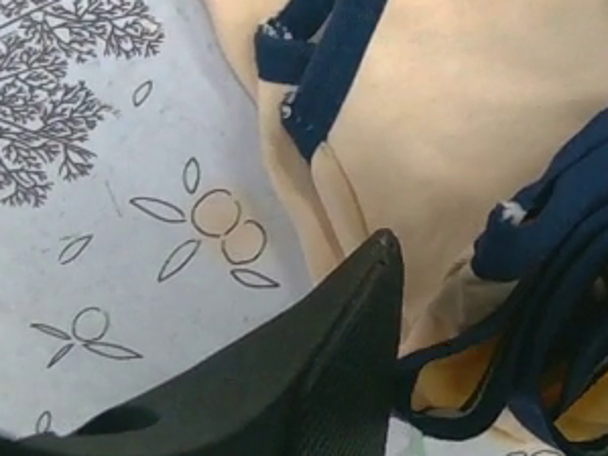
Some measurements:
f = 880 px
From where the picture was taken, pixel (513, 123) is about 5.8 in away.
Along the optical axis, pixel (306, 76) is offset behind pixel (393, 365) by 1.0 in.
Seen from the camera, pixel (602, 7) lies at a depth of 5.7 in.
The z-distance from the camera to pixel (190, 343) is 7.2 in.
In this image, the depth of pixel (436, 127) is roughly 5.9 in.
